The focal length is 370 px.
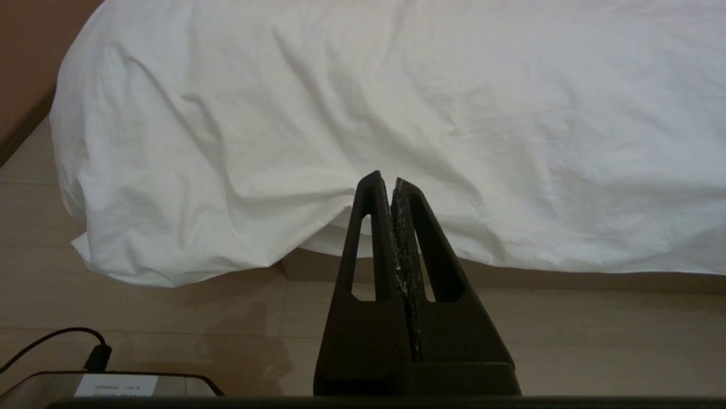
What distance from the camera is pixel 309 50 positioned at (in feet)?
1.208

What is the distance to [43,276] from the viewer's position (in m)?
0.834

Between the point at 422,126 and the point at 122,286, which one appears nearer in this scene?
the point at 422,126

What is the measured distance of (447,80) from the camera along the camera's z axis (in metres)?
0.362

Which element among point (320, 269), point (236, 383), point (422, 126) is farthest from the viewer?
point (320, 269)

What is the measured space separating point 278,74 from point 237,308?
58.0cm

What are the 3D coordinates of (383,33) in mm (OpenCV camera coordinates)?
(20, -179, 379)

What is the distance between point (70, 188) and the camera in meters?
0.438

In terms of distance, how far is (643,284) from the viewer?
81.1 cm

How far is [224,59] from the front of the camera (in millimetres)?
369

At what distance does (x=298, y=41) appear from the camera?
0.368 metres

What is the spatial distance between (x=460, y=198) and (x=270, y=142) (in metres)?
0.201

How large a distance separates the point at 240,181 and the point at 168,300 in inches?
22.47

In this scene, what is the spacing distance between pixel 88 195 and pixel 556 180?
0.477 metres

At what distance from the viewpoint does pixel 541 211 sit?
38.6cm

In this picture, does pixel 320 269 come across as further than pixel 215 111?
Yes

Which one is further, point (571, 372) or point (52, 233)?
point (52, 233)

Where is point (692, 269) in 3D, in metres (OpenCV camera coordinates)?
(0.394, 0.076, 0.438)

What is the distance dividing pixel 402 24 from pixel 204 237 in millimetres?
305

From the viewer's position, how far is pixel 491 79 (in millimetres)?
360

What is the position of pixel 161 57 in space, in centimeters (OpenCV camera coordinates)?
(-21.0, -15.3, 37.6)

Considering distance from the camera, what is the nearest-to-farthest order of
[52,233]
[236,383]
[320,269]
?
[236,383] < [320,269] < [52,233]

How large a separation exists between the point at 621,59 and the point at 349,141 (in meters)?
0.285
